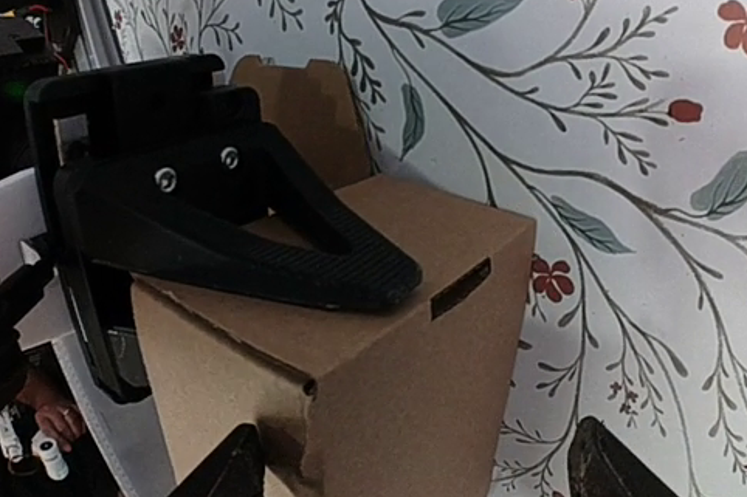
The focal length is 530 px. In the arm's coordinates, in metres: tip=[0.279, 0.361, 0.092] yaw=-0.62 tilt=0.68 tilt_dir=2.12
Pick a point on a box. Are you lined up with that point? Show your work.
Box: pixel (374, 409)
Spot straight below the gripper: (572, 303)
Error right in the image ≈ -0.011 m
Error up in the image ≈ 0.005 m (as if seen from straight overhead; perspective puts the point's pixel below the landing spot)
Image right, in the arm's axes = (cos(yaw), sin(yaw)) = (cos(-0.62), sin(-0.62)) = (0.814, -0.581)
Image up, in the arm's axes = (-sin(yaw), cos(yaw)) = (0.581, 0.814)
Move = error right × image right + error up × image up = -0.011 × (0.814, -0.581) + 0.005 × (0.581, 0.814) = (-0.006, 0.010) m
New position = tip + move = (0.279, 0.361) + (-0.006, 0.010) = (0.273, 0.371) m
Distance to move = √((-0.006)² + 0.010²) = 0.012 m
Lined up (within 0.02 m)? 0.012 < 0.02, so yes
